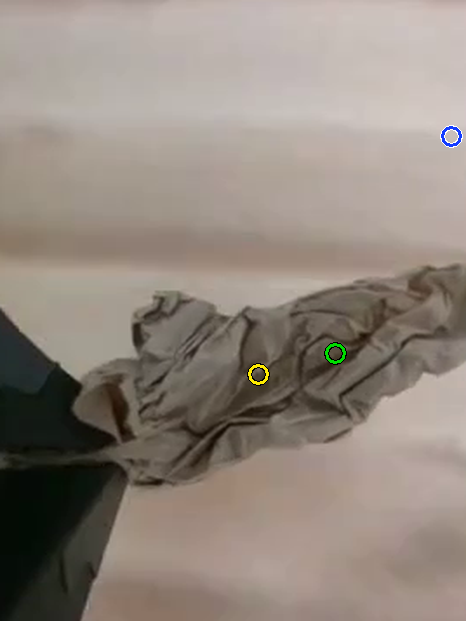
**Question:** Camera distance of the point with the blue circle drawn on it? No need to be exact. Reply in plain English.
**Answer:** Close to 169 millimetres.

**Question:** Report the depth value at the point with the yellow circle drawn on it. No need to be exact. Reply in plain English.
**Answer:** The camera is 108 millimetres from the point with the yellow circle drawn on it.

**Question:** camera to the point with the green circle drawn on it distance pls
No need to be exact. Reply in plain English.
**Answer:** The point with the green circle drawn on it sits about 109 millimetres away.

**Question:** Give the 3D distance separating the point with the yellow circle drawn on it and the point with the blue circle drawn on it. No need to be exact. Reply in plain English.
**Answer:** approx 103 millimetres

